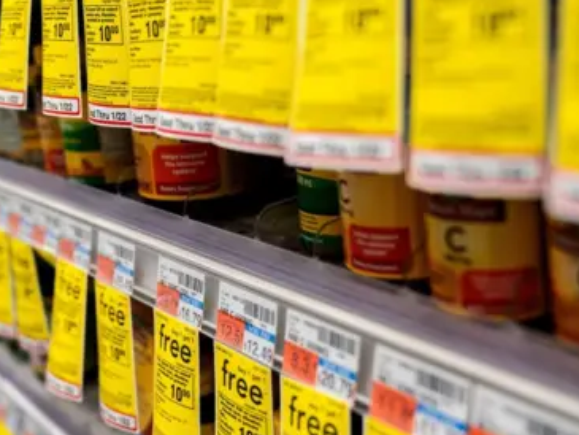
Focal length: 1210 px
how long is the yellow price tag at column 69, row 332 actually, not in the image
Tell me briefly.
3.9 inches, roughly.
Who's farther from the camera here, the product label at column 16, row 15 or the paper price card at column 481, row 38? Tell me briefly.
The product label sits farther back.
What distance is there between the product label at column 16, row 15 and the paper price card at column 481, row 38? Tell me briefly.
About 17.1 inches apart.
